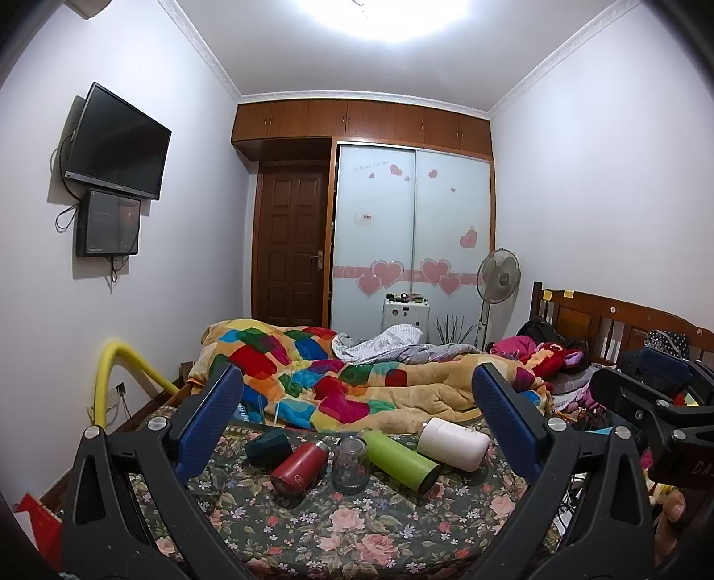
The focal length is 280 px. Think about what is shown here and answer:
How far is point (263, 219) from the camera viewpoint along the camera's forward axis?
294.3cm

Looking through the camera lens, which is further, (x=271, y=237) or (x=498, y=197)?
(x=271, y=237)

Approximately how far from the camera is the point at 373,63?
165.4 cm

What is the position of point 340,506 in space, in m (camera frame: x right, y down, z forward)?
(-0.030, 0.370, 0.353)

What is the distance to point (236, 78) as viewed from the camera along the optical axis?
68.95 inches

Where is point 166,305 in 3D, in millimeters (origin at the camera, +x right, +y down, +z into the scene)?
(-1274, 122, 1501)

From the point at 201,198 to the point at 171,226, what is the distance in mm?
481

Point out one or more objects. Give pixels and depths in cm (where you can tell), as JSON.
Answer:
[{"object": "clear glass cup", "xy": [350, 464]}, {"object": "flower-clothed desk", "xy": [357, 527]}, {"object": "white bottle", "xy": [453, 444], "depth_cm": 43.3}, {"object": "red bottle", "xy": [298, 464], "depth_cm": 39.4}, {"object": "dark cup", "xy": [267, 444], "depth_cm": 43.4}, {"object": "green bottle", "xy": [400, 460], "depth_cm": 41.6}]

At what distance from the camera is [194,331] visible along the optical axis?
1.883m

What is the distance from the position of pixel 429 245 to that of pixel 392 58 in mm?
1673

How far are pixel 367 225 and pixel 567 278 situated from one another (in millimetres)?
1685

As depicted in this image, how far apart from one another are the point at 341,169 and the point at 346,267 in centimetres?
89.1

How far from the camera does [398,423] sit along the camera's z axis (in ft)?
2.417

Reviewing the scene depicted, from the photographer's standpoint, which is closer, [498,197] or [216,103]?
[216,103]

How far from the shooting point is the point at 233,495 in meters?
0.343

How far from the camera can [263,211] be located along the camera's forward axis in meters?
2.934

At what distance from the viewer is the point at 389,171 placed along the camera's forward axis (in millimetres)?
2328

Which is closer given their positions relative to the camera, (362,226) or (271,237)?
(362,226)
